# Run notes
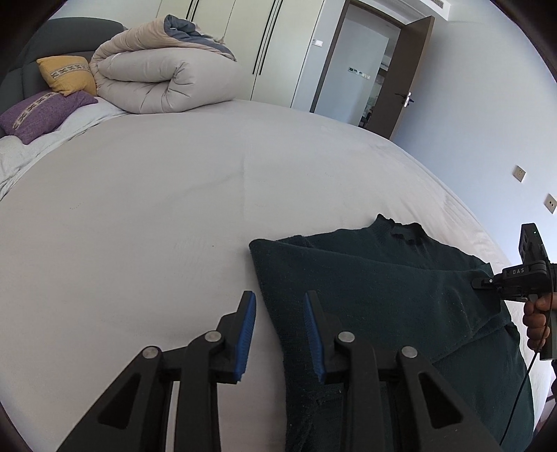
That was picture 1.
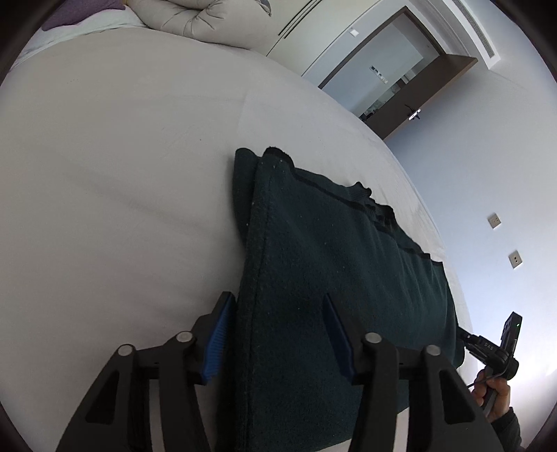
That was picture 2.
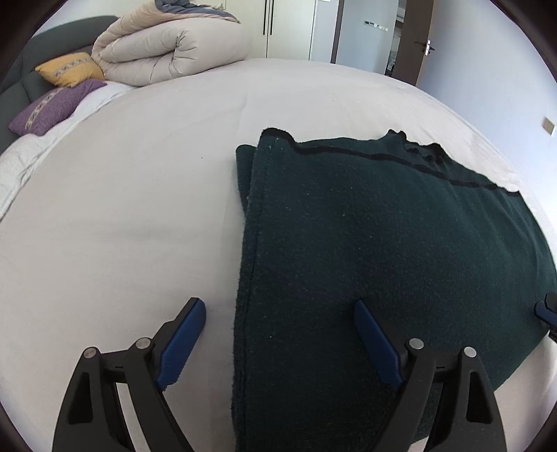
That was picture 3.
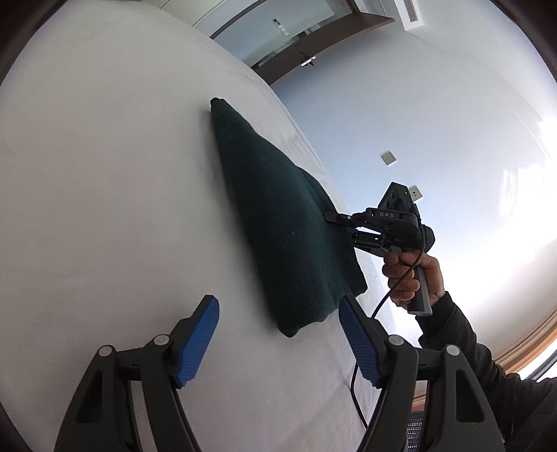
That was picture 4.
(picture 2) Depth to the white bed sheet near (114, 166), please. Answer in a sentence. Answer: That's 11.2 centimetres.
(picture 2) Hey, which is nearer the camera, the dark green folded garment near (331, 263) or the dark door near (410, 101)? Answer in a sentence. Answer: The dark green folded garment is closer to the camera.
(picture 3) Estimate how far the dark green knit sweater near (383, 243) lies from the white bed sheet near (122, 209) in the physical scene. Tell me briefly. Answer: Around 21.1 centimetres.
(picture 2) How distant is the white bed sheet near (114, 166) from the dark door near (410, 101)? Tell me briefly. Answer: Best guess: 264.7 centimetres.
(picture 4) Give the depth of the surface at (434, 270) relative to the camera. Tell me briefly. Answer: Approximately 25.2 centimetres.
